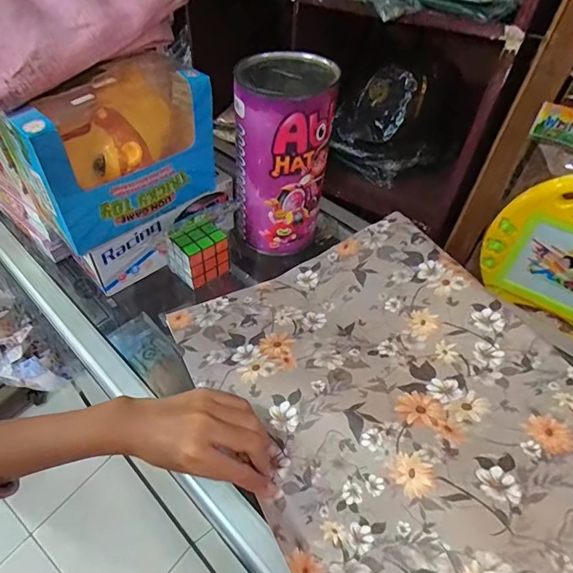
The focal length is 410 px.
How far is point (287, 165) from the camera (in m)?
0.422
